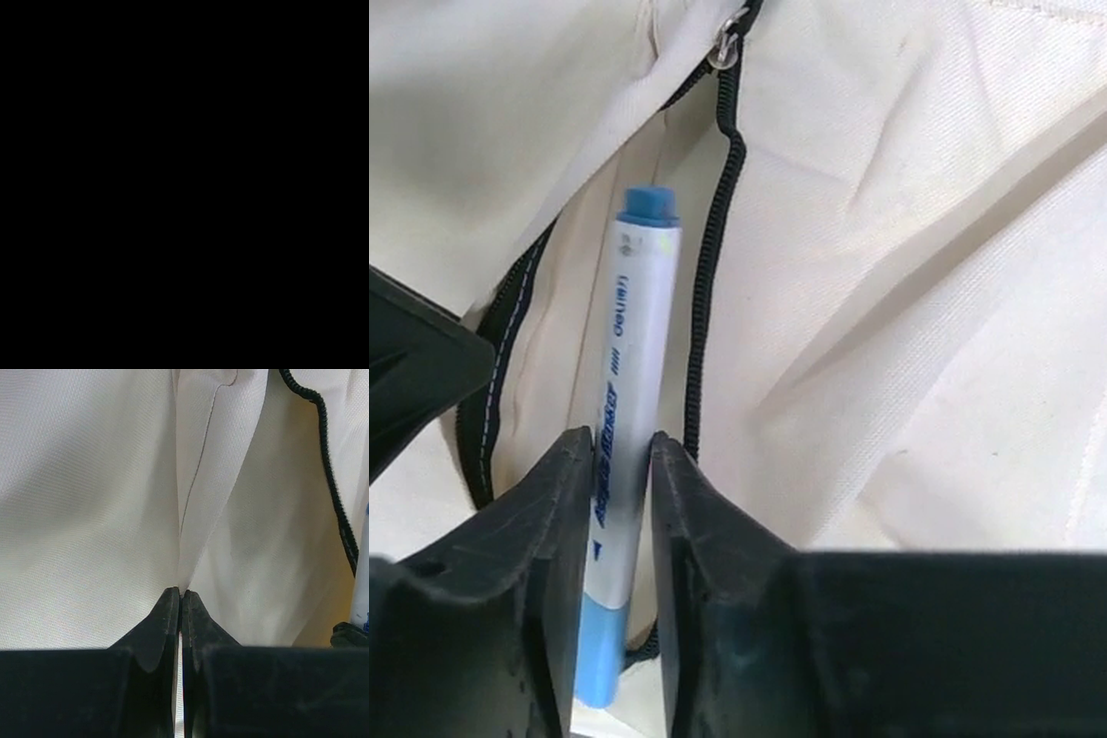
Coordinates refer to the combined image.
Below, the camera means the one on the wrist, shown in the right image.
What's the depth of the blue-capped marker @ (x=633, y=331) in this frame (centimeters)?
Approximately 13.2 cm
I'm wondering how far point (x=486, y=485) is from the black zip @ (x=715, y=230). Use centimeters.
Approximately 11.2 cm
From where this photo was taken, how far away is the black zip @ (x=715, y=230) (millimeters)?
Approximately 173 mm
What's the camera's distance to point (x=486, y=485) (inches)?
Approximately 8.2 in
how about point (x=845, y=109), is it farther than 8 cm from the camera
Yes
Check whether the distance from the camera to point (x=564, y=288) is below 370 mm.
Yes
